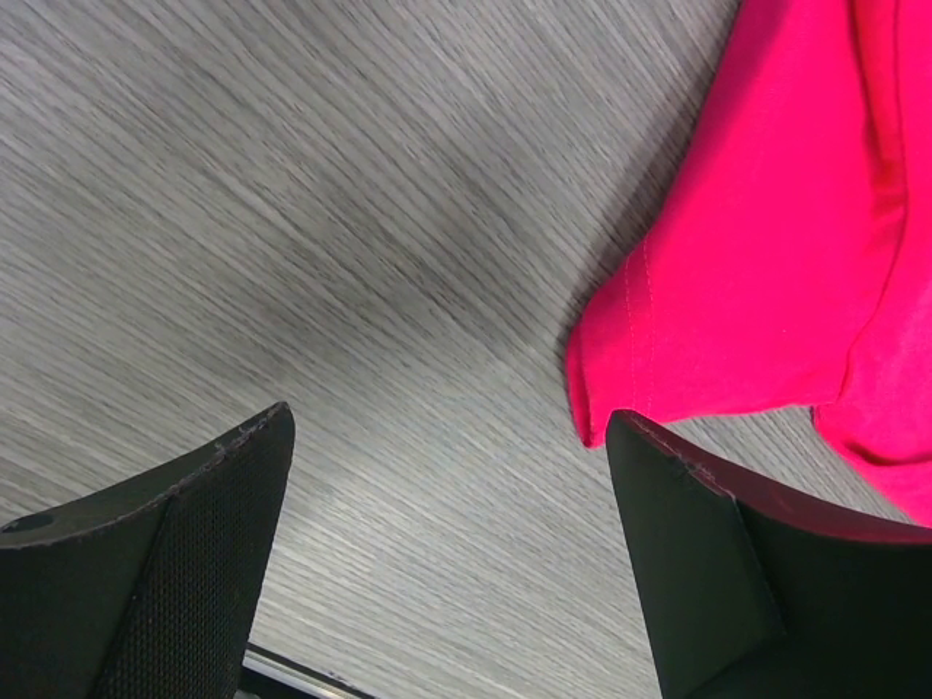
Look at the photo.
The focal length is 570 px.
How much approach distance remains between the fingertips and the red cloth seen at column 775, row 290? Measure in centimetres. Round it. Say it as you would aloud.
Five centimetres
Sighting down the gripper, is the red cloth within 4.2 centimetres of that line? Write 1 for yes and 0 for no.
0
